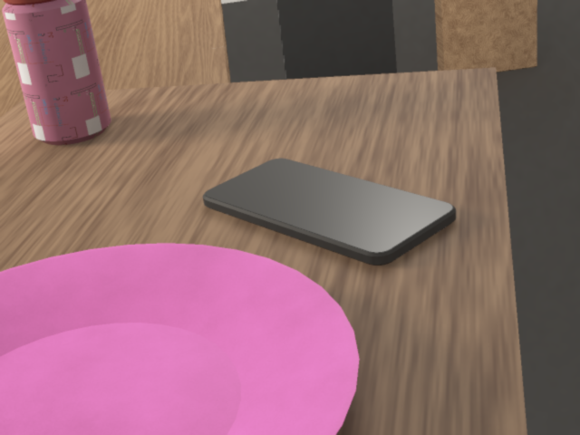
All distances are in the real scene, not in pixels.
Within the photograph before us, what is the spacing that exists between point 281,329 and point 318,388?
0.188 feet

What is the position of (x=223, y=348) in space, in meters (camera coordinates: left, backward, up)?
(0.032, -0.446, -0.063)

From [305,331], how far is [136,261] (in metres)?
0.125

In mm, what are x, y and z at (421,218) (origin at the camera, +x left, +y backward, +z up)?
(-77, -538, -1)

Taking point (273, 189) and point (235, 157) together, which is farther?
point (235, 157)

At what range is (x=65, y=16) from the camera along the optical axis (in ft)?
2.314

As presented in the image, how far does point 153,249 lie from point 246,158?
0.595 ft

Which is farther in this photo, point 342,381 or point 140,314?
point 140,314

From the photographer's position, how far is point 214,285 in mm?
484

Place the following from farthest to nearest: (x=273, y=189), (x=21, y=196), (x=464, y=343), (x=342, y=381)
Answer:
(x=21, y=196)
(x=273, y=189)
(x=464, y=343)
(x=342, y=381)

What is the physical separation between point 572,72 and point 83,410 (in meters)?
3.154

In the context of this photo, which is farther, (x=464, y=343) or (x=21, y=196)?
(x=21, y=196)

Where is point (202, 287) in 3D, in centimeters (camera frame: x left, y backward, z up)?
(4.6, -48.5, -3.7)

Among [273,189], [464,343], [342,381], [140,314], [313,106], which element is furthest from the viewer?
[313,106]

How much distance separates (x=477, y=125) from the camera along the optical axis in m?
0.684

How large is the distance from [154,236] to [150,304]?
9.8 cm

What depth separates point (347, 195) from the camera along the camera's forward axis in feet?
1.901

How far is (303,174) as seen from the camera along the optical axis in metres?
0.617

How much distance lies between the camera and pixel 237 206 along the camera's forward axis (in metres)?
0.584

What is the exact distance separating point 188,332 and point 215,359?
0.101 ft

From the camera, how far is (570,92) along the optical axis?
3.121 m

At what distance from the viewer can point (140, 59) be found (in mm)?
968

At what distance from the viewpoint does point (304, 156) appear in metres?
0.668
